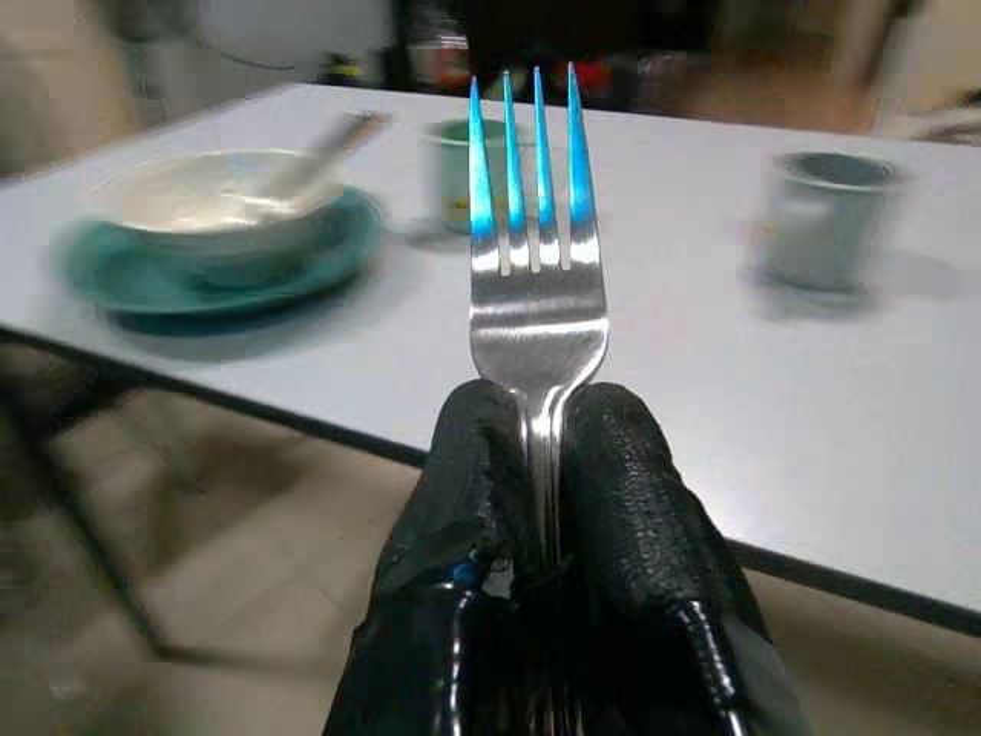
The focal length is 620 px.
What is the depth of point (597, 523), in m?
0.065
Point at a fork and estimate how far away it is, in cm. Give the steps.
Pixel: (540, 325)
Edge pixels: (469, 321), (605, 313)
Span in pixels = √((605 − 469)² + (321 − 313)²) = 136 px
True span ≈ 2.6 cm
Distance from the camera = focal length × true span ÷ span in pixels = 620 × 2.6 ÷ 136 = 11.9 cm
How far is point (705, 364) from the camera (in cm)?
35.8
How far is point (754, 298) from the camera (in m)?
0.411
